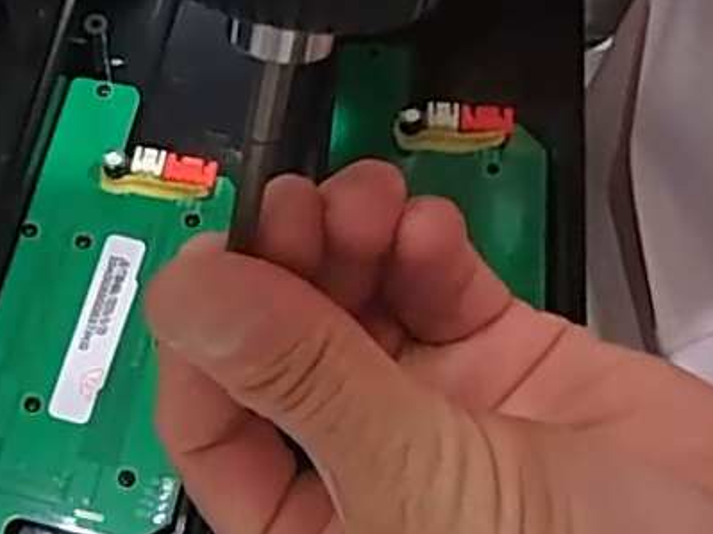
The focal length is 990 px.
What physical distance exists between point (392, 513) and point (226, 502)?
0.124 feet

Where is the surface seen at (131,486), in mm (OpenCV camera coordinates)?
(-51, 50, 218)

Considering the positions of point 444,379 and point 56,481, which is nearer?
point 444,379

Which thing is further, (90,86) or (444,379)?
(90,86)

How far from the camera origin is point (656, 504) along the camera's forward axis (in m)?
0.15

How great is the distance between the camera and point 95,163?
0.825ft

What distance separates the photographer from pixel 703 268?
25.3cm

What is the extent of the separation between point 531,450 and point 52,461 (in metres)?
0.12

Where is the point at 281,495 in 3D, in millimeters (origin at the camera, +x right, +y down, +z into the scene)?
(-13, 38, 165)

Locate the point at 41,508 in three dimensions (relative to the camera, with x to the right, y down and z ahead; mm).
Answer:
(-71, 55, 213)

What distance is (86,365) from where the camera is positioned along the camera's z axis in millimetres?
229

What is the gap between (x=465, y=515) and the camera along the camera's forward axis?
0.14m

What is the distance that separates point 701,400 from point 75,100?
0.560 feet

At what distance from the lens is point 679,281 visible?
0.26 metres

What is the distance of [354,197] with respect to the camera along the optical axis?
14.0 centimetres

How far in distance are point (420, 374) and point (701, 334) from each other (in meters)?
0.10

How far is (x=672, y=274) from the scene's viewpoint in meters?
0.26

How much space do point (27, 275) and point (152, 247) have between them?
0.03 meters

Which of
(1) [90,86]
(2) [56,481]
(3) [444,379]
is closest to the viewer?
(3) [444,379]

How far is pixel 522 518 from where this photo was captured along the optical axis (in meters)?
0.14

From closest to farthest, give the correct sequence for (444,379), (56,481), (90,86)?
(444,379) < (56,481) < (90,86)

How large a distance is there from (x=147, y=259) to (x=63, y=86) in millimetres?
56
